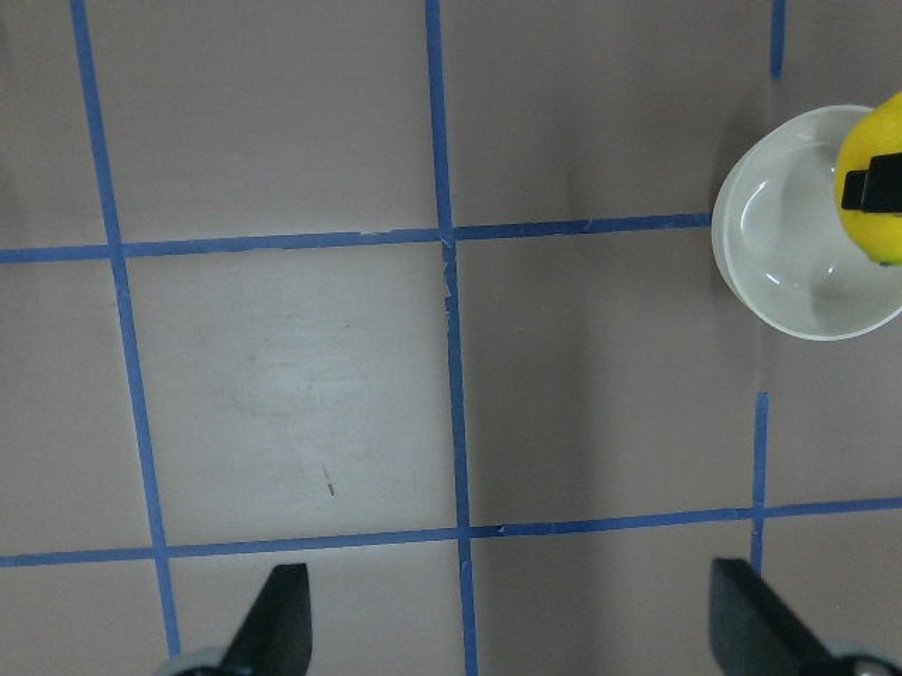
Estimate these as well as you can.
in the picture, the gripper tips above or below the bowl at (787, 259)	Below
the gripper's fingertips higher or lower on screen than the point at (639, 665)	Higher
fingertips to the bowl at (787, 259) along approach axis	336 mm
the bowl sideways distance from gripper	Right: 236 mm
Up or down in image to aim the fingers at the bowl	Up
